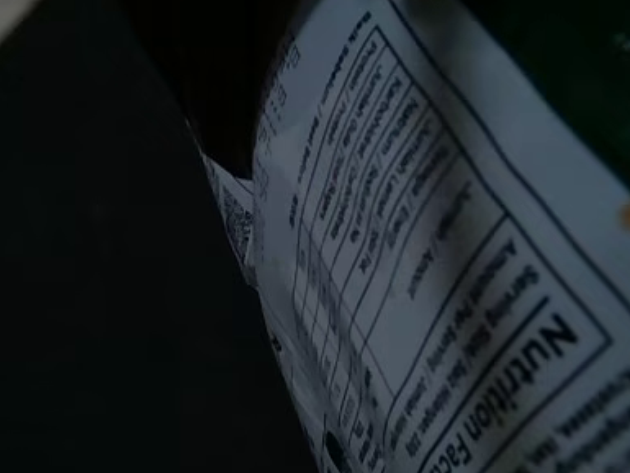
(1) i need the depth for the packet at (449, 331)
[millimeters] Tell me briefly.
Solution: The estimated depth of the packet at (449, 331) from the camera is 71 millimeters.
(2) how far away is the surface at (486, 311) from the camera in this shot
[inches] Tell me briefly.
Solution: From the viewpoint of this photo, the surface at (486, 311) is 2.8 inches away.
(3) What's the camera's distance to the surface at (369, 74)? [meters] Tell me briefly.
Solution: The estimated depth of the surface at (369, 74) from the camera is 0.069 meters.
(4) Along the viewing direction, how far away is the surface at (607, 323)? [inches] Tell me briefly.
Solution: From where the picture was taken, the surface at (607, 323) is about 2.6 inches away.
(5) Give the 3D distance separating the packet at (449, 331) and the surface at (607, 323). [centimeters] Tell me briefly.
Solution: The packet at (449, 331) and the surface at (607, 323) are 1.5 centimeters apart.
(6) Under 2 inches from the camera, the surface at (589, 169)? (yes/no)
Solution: No.
